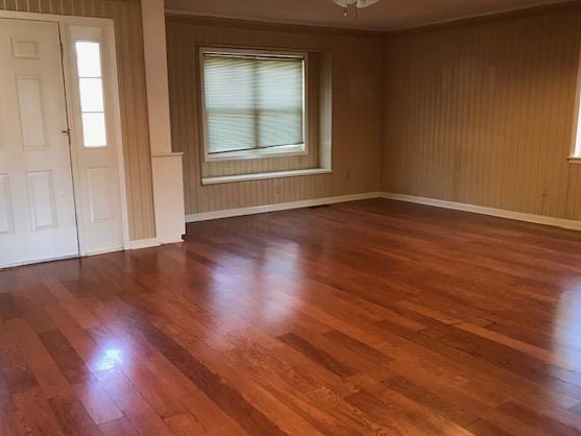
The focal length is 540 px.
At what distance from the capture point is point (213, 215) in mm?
6920

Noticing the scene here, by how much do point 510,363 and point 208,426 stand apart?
5.43 feet

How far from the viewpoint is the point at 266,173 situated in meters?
7.43

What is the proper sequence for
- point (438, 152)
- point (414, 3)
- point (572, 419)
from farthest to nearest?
point (438, 152)
point (414, 3)
point (572, 419)

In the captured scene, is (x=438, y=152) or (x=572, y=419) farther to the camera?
(x=438, y=152)

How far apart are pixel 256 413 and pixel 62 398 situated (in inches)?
37.7

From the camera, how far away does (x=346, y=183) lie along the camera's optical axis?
817 cm

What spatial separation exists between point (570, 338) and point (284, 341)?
5.58ft

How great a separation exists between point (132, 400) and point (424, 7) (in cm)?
555

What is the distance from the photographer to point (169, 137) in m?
5.45

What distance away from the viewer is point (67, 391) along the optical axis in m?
2.62

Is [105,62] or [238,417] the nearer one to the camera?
[238,417]

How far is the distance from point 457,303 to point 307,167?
438cm

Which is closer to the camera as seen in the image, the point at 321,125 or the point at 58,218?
the point at 58,218

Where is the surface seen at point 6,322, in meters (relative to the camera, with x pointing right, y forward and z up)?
(-1.89, 3.50, -0.70)

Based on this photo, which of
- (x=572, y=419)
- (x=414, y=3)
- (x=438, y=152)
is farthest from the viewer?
(x=438, y=152)

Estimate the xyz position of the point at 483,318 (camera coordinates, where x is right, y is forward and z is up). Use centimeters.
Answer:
(127, 354, -66)

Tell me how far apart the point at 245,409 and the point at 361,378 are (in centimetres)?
65

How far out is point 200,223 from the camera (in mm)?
6664

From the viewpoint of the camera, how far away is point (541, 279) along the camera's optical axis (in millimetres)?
4368

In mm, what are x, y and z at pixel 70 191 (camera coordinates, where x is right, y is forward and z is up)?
(-2073, 4987, 250)

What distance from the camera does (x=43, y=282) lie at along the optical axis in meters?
4.36

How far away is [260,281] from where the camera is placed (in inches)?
171
